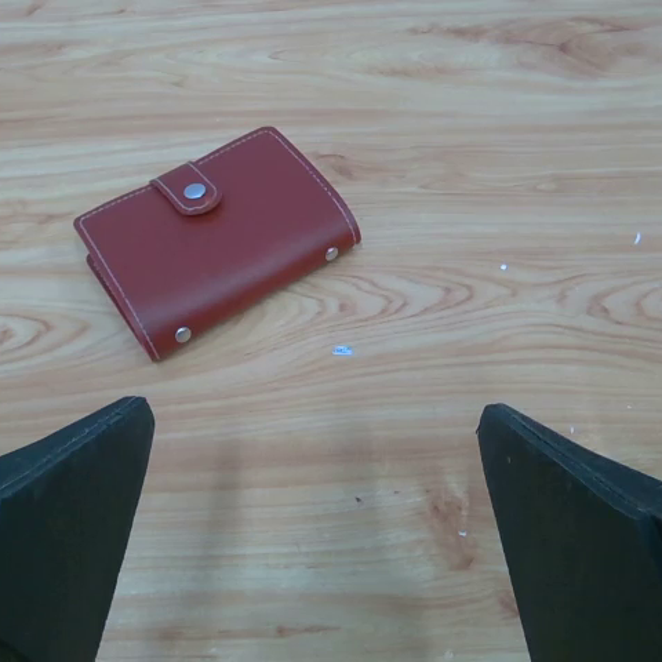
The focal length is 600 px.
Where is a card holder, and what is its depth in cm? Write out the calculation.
Position in the image: (240, 221)
Endpoints: (110, 294), (319, 173)
Size in pixels = √((319 - 110)² + (294 - 173)²) = 241 px
Physical size ≈ 10.5 cm
Distance = focal length · physical size / size in pixels = 600 · 10.5 / 241 = 26.1 cm
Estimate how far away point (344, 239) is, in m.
0.258
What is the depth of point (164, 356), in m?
0.242
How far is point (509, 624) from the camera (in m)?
0.192
